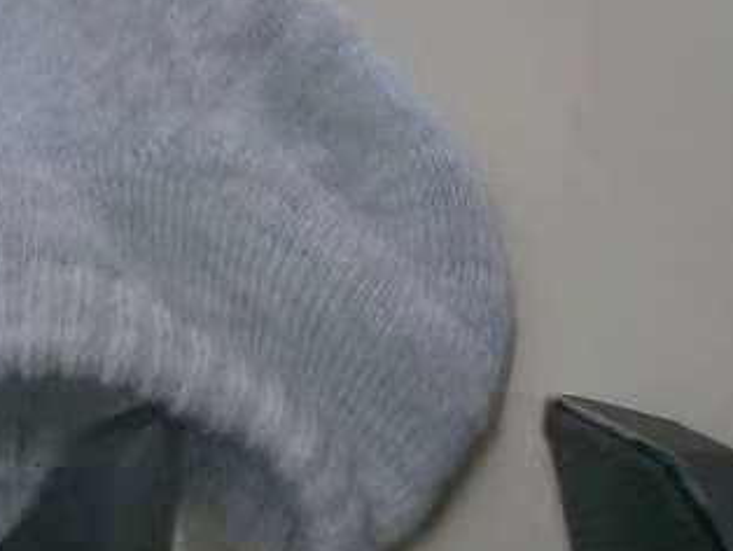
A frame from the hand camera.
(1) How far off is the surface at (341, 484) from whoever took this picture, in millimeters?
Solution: 93
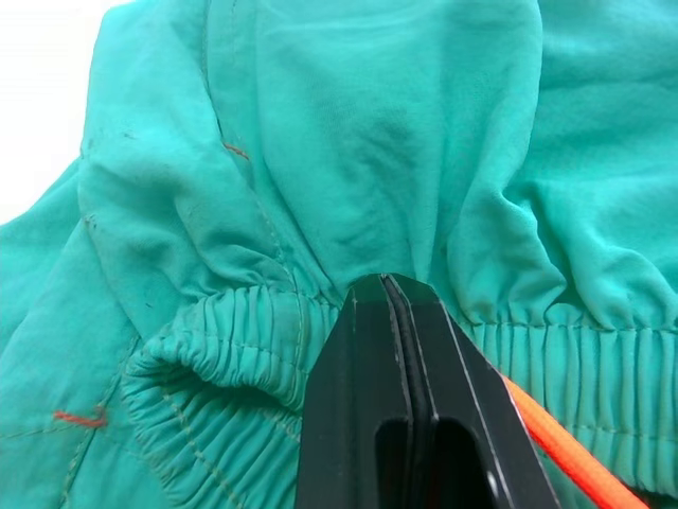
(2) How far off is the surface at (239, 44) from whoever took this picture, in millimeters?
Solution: 115
